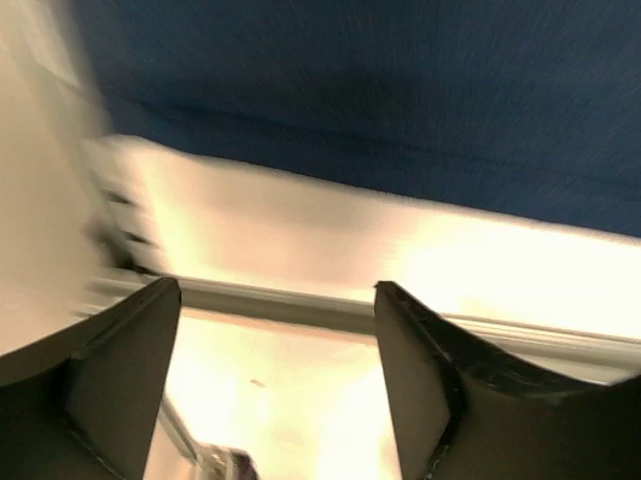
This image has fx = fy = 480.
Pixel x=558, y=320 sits 215mm from the camera.
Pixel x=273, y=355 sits 276mm from the camera.
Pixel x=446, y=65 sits 133mm from the camera.
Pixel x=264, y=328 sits 256mm from the camera.
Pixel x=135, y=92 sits 155mm from the camera.
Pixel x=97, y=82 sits 155mm from the camera.
